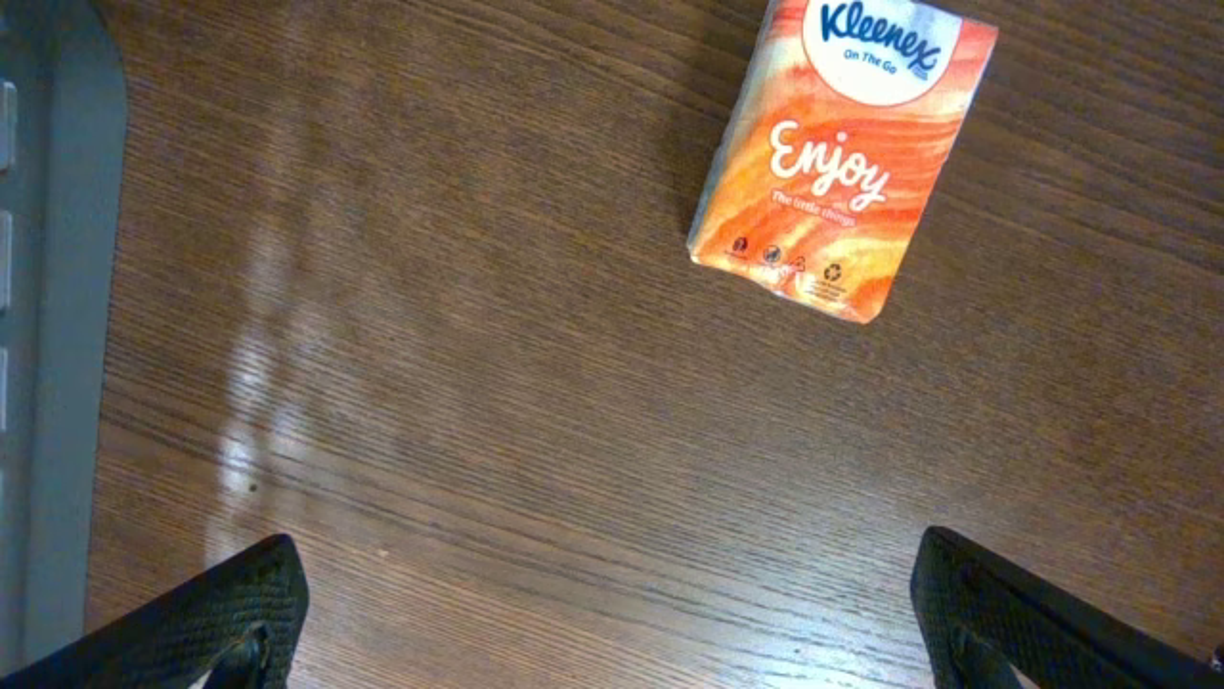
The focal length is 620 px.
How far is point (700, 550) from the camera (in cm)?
21.0
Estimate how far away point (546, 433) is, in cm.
20.5
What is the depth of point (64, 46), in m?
0.167
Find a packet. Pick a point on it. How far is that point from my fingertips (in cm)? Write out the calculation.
Where the fingertips would meet: at (607, 565), depth ≈ 9.5 cm
Packet: at (865, 69), depth ≈ 14.1 cm
Forward = object depth − fingertip depth = 14.1 − 9.5 = 4.6 cm
Right of the fingertips ≈ 5.9 cm
Down from the fingertips ≈ -9.7 cm
Straight-line distance = √(forward² + right² + down²) = √(4.6² + 5.9² + (-9.7)²) = 12.2 cm
